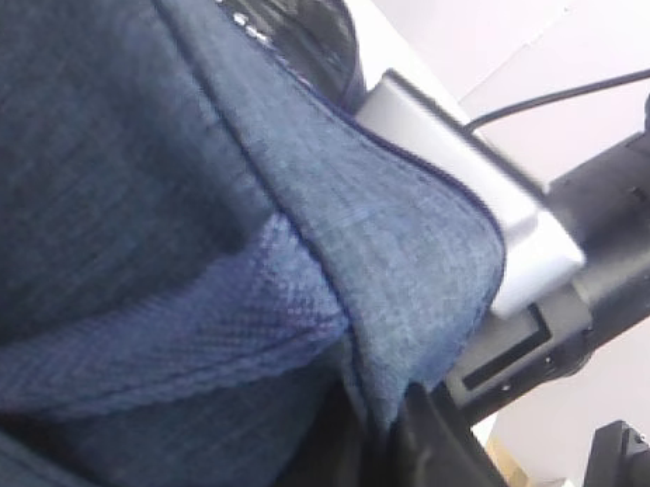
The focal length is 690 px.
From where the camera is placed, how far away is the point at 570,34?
985 mm

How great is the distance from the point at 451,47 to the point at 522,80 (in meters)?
0.12

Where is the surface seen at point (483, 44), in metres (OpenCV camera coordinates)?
(0.241, -0.303, 1.046)

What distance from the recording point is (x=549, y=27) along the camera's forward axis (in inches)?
39.25

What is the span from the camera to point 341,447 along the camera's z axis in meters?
0.09

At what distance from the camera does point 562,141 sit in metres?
1.05

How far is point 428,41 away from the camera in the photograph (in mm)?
1073

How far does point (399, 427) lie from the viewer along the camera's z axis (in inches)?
3.88

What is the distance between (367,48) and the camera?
643 mm

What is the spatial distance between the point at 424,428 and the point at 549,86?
3.359 ft

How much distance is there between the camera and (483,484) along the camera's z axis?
0.08 m

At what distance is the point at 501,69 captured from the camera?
1.06m

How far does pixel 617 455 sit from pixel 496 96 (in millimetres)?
784

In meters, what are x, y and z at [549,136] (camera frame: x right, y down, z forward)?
(0.348, -0.165, 1.057)

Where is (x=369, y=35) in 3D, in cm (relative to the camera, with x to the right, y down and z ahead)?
(4.3, -19.8, 66.0)
